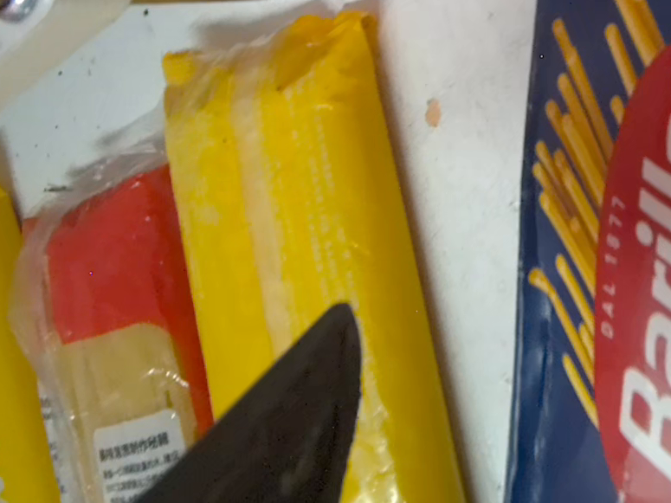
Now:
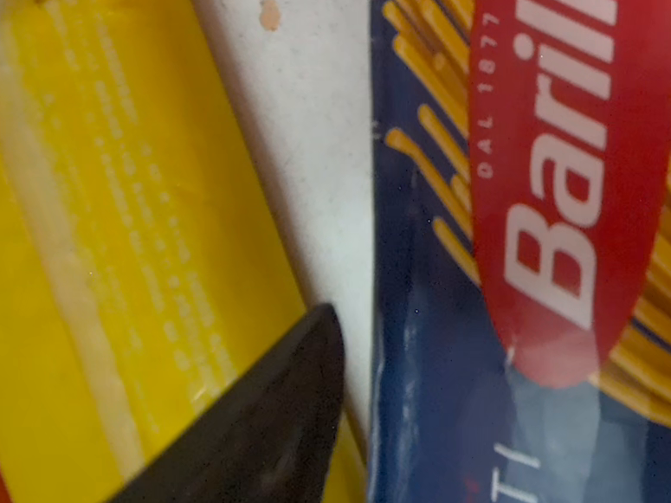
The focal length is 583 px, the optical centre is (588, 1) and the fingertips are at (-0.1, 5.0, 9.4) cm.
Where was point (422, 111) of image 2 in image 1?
[559, 261]
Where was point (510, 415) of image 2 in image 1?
out of view
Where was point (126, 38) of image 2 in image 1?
[333, 126]
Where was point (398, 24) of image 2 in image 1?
[543, 183]
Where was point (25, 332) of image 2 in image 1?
[243, 331]
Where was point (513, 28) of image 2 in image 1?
[636, 215]
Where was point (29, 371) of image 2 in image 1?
[241, 362]
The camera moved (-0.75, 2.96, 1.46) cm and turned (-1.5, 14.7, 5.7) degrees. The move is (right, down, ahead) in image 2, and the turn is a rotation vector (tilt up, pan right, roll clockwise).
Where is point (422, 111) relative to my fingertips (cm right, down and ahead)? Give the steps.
In image 1: (559, 261)
Lens distortion: small
With the camera's turn undone = (559, 261) rotated by (1.5, -14.7, -5.7) degrees = (432, 262)
Disparity in y = 262 - 111 = 151 px
Pixels from centre = 262 - 1 = 261 px
Depth = (focal length × move down - pixels from centre × move ahead) / disparity = (583 × 2.96 - 261 × 1.46) / 151 = (1725.68 - 381.06) / 151 = 1344.62 / 151 = 8.9 cm
Right of the camera = (x - centre x) × depth / focal length = (422 - 588) × 8.9 / 583 = -2.5 cm
Down from the camera = (y - centre y) × depth / focal length = (111 - 1) × 8.9 / 583 = 1.7 cm
Offset = (right, down, depth) - fingertips = (-2.5, 1.7, 8.9) - (-0.1, 5.0, 9.4) = (-2.4, -3.3, -0.5) cm
Between the fingers? no
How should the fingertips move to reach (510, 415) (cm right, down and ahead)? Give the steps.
In image 1: out of view, so can't triangulate
Estimated depth ≈ 9.5 cm
Right of the camera ≈ -1.3 cm
Down from the camera ≈ 6.3 cm
Offset = (right, down, depth) - fingertips = (-1.3, 6.3, 9.5) - (-0.1, 5.0, 9.4) = (-1.2, 1.3, 0.1) cm
Between the fingers? maybe
